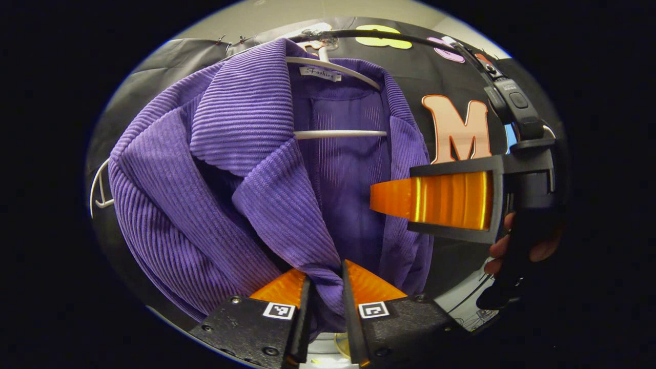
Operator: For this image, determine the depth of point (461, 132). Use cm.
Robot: Point (461, 132) sits about 36.3 cm away.
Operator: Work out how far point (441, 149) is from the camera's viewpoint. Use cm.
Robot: Its depth is about 39.8 cm.
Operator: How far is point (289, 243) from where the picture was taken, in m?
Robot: About 0.088 m.
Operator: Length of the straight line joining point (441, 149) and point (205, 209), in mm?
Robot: Roughly 544 mm.
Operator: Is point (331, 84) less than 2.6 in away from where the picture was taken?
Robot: nope
